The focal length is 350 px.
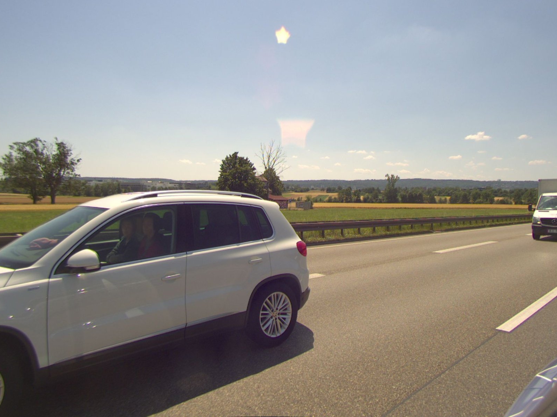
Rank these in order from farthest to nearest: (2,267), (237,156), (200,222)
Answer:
(237,156) → (200,222) → (2,267)

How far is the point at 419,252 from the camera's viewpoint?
1127 centimetres

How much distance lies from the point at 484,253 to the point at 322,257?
217 inches

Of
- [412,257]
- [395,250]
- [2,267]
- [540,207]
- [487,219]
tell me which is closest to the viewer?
[2,267]

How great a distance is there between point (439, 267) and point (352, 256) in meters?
2.50

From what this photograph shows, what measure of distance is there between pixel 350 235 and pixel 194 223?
12815mm

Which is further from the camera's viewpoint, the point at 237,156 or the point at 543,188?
the point at 237,156

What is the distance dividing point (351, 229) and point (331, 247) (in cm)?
464

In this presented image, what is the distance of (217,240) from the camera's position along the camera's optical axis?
368 cm

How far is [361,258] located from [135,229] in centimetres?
788

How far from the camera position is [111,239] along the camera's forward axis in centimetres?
320

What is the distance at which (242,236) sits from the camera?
3607 mm

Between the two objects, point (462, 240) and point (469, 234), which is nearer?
point (462, 240)

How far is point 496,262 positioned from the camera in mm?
9467

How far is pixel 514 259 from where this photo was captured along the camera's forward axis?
1016 cm

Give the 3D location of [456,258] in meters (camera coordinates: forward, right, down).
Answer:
(10.05, 5.09, 1.38)

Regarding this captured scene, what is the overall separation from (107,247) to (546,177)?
21926mm

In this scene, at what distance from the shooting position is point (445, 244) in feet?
45.4

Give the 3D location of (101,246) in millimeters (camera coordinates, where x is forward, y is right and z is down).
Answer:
(3158, -1640, 342)

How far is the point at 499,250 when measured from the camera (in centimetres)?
1223

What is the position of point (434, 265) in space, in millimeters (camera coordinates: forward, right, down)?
(8851, 3934, 1385)

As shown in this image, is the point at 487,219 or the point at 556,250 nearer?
the point at 556,250

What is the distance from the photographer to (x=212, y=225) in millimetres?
3749
